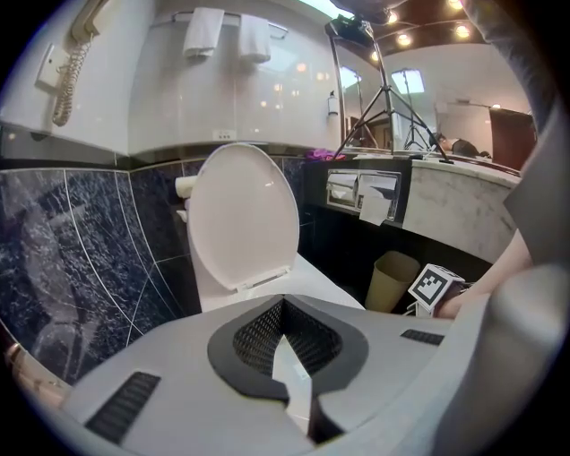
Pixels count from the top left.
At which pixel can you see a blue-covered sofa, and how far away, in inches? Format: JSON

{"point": null, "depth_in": null}

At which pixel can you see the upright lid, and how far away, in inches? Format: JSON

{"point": [241, 219], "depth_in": 16}

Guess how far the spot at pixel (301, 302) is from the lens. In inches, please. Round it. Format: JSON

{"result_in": 3}

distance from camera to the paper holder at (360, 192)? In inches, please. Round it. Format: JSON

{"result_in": 19}

